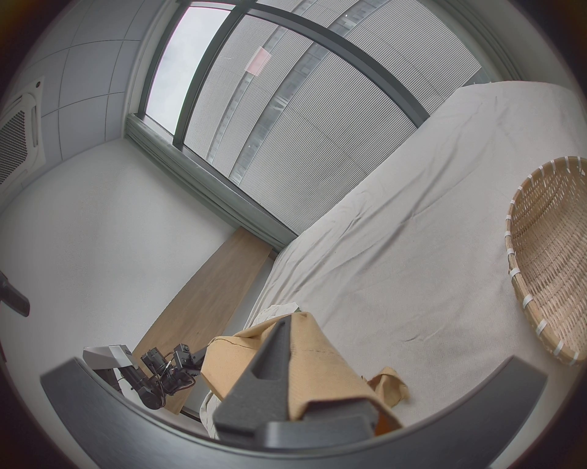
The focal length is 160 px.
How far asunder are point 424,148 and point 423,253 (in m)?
0.547

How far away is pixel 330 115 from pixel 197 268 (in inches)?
58.38

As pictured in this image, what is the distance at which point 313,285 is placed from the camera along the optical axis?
619mm

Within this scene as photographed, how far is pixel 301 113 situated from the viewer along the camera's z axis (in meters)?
0.967

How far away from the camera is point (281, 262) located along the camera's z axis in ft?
4.265

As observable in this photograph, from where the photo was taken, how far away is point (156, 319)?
2.288ft

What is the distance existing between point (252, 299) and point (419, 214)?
3.971 feet

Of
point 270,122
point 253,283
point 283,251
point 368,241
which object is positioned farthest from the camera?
point 283,251

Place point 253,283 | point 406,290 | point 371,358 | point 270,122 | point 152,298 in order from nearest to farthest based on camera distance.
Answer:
1. point 371,358
2. point 406,290
3. point 152,298
4. point 270,122
5. point 253,283

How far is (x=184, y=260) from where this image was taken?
3.504 feet

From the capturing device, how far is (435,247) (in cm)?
27.0

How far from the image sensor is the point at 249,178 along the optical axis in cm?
137.7

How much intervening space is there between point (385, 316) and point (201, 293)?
43.05 inches

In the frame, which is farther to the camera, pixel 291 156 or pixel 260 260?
pixel 260 260

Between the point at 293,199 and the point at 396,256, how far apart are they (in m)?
1.093

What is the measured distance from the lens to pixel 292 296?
2.293 ft

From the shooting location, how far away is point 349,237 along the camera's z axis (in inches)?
24.83

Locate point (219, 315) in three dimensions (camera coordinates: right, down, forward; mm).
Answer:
(-495, 542, 939)

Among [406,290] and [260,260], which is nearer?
[406,290]

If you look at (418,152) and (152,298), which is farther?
(152,298)

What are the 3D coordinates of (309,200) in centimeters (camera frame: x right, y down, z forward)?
(13.5, -29.1, 131.6)

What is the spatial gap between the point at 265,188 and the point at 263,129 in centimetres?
50.2

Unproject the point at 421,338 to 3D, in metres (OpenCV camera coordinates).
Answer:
(0.212, 0.170, 0.186)
